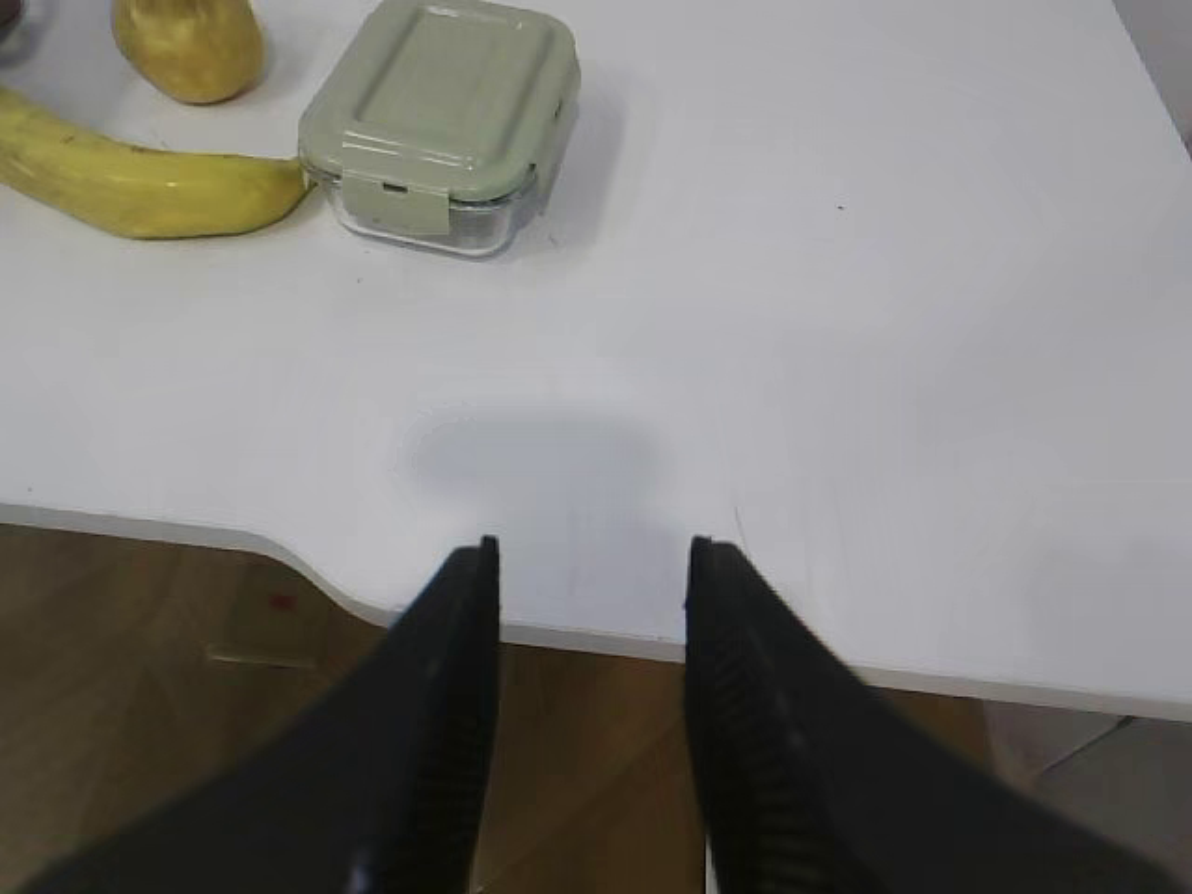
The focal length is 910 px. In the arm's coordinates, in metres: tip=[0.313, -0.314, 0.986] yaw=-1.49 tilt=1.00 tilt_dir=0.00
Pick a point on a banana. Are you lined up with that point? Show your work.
Banana: pixel (131, 190)
Where the gripper would land if it went straight down: (510, 841)
Error right in the image ≈ -0.169 m
Error up in the image ≈ 0.253 m
Image right, in the arm's axes = (cos(yaw), sin(yaw)) = (cos(-1.49), sin(-1.49)) = (0.081, -0.997)
Image up, in the arm's axes = (-sin(yaw), cos(yaw)) = (0.997, 0.081)
Move = error right · image right + error up · image up = -0.169 · (0.081, -0.997) + 0.253 · (0.997, 0.081) = (0.239, 0.189) m
New position = tip + move = (0.313, -0.314) + (0.239, 0.189) = (0.552, -0.125) m
Distance to move = √(0.239² + 0.189²) = 0.305 m
Lined up (within 0.02 m)? 0.305 ≥ 0.02, so no
